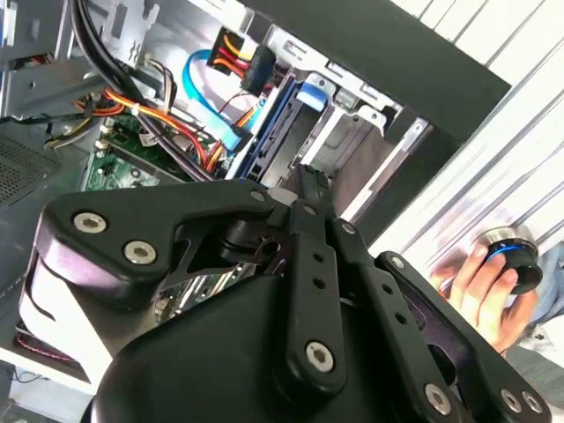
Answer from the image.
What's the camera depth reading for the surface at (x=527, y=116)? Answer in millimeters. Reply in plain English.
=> The camera is 342 millimeters from the surface at (x=527, y=116).
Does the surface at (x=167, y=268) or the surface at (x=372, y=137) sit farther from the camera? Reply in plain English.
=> The more distant is the surface at (x=372, y=137).
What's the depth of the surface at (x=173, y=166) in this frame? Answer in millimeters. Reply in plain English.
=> Estimated at 359 millimeters.
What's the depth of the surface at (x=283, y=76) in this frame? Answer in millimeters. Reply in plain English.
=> I'd estimate 212 millimeters.
